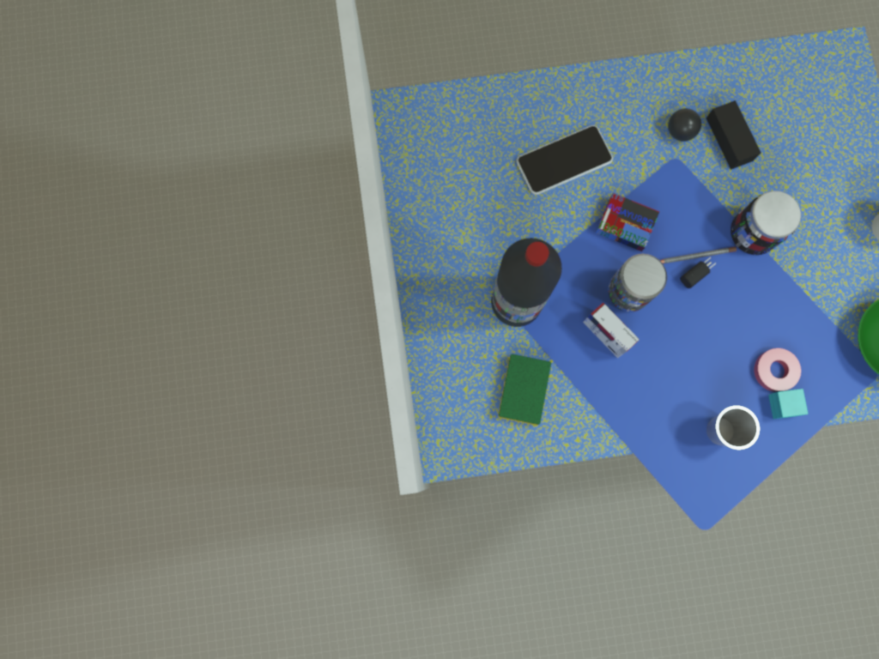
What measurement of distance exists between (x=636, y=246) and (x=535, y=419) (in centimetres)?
34.5

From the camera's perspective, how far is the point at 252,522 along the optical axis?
226.8 cm

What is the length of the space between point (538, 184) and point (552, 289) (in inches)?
12.92

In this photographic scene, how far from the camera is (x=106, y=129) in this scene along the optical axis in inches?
97.22

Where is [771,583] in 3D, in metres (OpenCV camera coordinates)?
(0.877, 0.670, 2.241)

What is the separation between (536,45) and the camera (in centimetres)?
251.8

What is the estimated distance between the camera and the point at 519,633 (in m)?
2.218

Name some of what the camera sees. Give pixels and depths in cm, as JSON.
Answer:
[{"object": "box", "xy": [733, 135], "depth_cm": 146.0}, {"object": "phone", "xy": [564, 160], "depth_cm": 148.6}]

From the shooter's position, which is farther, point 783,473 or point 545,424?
point 783,473

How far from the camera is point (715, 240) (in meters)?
1.466

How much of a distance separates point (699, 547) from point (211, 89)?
1.887 m

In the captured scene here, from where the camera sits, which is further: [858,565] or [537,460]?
[858,565]

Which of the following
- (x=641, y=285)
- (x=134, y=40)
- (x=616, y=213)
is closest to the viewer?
(x=641, y=285)

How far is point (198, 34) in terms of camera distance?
99.34 inches

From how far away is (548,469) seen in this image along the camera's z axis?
2294 millimetres

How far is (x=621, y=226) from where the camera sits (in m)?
1.442

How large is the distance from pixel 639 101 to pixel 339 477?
4.208 ft

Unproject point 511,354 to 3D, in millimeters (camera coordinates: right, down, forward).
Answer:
(119, 42, 1406)
